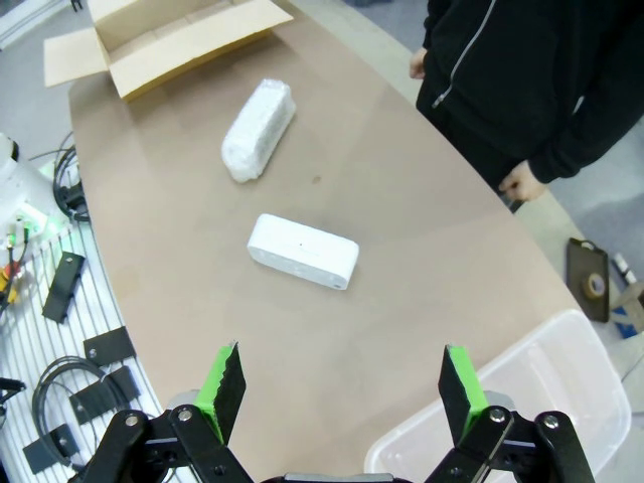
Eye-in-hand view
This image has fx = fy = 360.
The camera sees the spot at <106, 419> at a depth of 0.523 meters.
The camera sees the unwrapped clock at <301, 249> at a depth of 0.435 meters.
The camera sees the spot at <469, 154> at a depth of 0.709 meters.
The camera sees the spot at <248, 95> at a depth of 0.635 meters.
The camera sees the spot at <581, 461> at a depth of 0.065 meters.
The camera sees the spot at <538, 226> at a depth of 1.550 meters.
